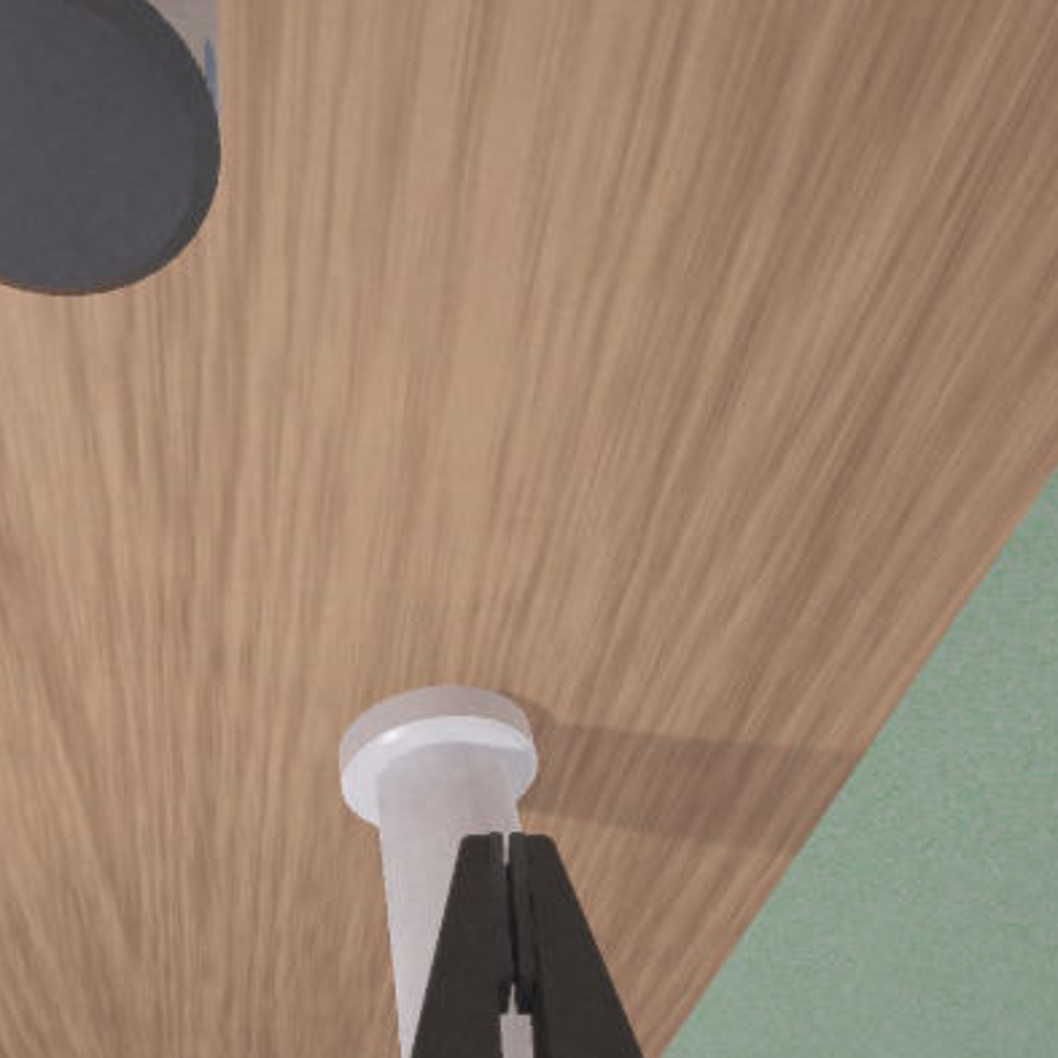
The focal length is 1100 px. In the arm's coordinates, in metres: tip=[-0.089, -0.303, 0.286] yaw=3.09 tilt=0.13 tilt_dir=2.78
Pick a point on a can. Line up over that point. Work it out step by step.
Can: at (47, 100)
Spot straight below the gripper: (339, 67)
Error right in the picture: about -0.050 m
Error up in the picture: about 0.046 m (measured parallel to the ground, though from here the point appears below the landing spot)
Picture right, in the arm's axes = (cos(yaw), sin(yaw)) = (cos(3.09), sin(3.09)) = (-0.999, 0.052)
Picture up, in the arm's axes = (-sin(yaw), cos(yaw)) = (-0.052, -0.999)
Move = error right * picture right + error up * picture up = -0.050 * (-0.999, 0.052) + 0.046 * (-0.052, -0.999) = (0.048, -0.049) m
Target = tip + move = (-0.089, -0.303) + (0.048, -0.049) = (-0.041, -0.352) m
Length of the move = sqrt(0.048^2 + (-0.049)^2) = 0.069 m
Lined up already (within 0.02 m)? 0.069 >= 0.02, so no
